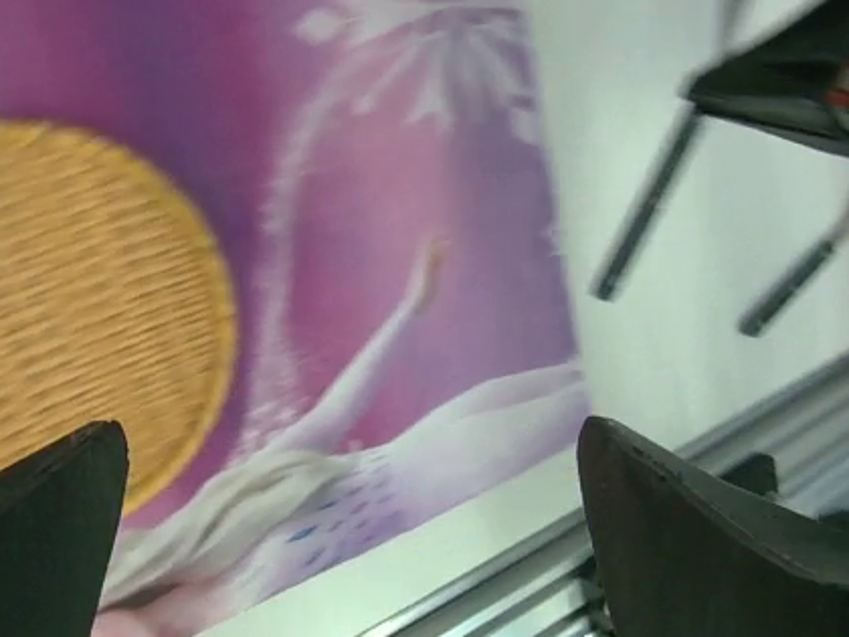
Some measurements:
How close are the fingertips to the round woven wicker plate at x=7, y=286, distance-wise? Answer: Around 235 millimeters, I'd say.
